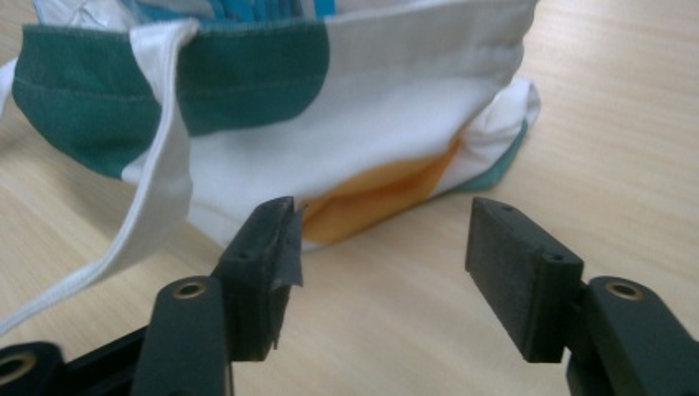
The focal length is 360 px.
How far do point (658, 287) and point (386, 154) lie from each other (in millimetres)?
152

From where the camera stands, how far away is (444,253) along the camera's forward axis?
194 millimetres

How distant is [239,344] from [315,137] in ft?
0.349

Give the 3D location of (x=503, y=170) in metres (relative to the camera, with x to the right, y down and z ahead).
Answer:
(0.097, -0.018, 0.222)

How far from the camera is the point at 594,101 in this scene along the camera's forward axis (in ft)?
0.837

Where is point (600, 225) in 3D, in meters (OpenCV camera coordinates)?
(0.142, 0.015, 0.199)

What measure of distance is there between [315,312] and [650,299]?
0.140 metres

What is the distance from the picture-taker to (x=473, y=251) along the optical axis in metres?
0.097

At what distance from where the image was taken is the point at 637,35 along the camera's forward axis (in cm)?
29.4

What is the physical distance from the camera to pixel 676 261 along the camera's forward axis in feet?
0.605

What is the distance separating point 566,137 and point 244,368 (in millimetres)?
239

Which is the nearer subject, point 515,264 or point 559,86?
point 515,264

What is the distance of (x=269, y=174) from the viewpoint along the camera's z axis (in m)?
0.163

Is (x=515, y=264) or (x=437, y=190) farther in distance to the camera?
(x=437, y=190)

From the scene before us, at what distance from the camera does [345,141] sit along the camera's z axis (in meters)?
0.162

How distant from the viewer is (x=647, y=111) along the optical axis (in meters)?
0.246

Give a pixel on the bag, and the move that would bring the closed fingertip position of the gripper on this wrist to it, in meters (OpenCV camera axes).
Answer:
(347,124), offset (-0.009, -0.042, 0.048)

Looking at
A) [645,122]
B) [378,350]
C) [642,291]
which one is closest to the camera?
[642,291]
